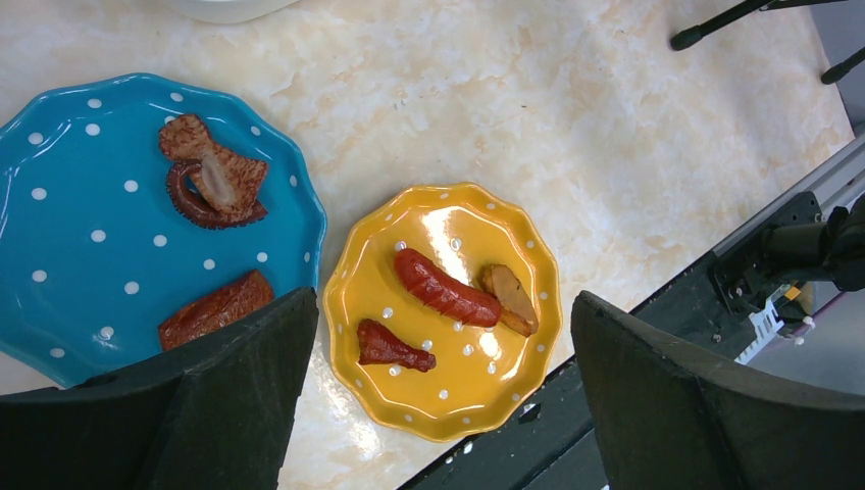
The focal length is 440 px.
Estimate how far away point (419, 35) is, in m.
0.363
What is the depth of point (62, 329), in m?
0.259
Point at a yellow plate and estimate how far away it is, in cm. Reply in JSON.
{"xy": [469, 230], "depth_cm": 36.1}
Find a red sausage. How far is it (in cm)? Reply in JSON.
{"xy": [463, 303], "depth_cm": 32.4}
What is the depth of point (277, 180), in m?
0.307
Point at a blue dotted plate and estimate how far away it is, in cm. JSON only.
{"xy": [109, 260], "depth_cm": 27.0}
